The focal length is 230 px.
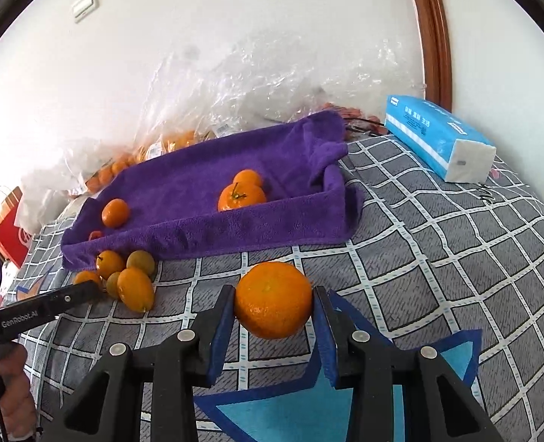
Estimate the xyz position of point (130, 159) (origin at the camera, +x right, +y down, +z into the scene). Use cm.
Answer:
(-32.9, -14.6, 45.7)

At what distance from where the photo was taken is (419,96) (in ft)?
1.21

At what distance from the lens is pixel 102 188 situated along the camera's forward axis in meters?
0.43

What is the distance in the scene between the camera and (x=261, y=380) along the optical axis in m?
0.10

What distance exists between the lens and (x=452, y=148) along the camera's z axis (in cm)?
17.3

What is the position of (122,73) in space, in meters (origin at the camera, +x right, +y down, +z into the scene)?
(-0.356, -0.360, 0.385)

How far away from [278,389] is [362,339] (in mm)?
61

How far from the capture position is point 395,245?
0.492ft

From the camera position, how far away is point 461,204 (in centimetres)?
16.6

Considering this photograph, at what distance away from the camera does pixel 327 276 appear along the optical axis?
155 millimetres

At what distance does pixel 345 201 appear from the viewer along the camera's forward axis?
0.597ft

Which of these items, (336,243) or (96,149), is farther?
(96,149)

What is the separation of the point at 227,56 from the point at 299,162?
318mm

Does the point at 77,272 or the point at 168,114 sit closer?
the point at 77,272

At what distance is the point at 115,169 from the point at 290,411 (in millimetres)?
548

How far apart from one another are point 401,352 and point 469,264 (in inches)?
4.51

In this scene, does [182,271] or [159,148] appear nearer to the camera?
[182,271]
